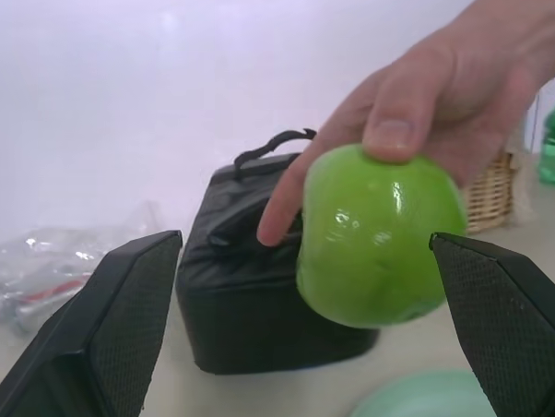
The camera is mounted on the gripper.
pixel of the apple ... column 381, row 237
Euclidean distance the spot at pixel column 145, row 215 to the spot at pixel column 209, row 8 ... 35.2 cm
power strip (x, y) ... not in this picture
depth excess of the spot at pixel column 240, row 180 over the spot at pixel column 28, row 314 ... 12.6 cm
